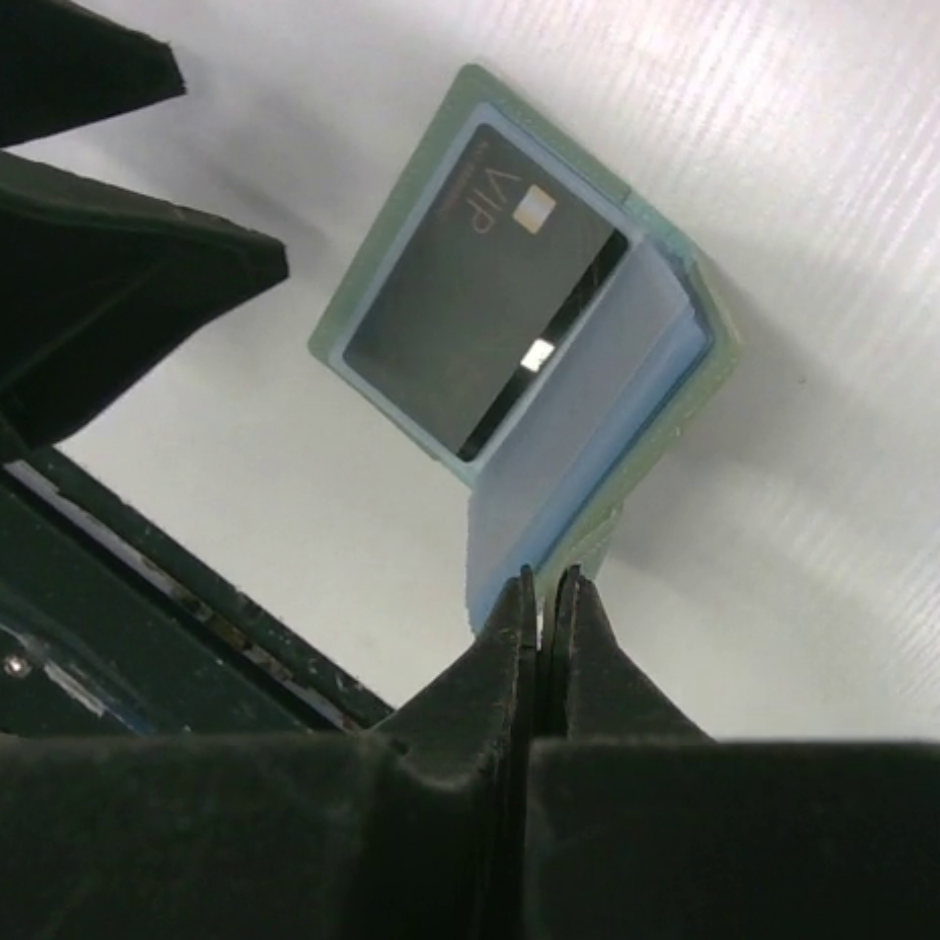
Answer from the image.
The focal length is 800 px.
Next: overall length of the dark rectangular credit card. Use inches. around 3.4 inches
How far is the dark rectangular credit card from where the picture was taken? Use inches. around 8.9 inches
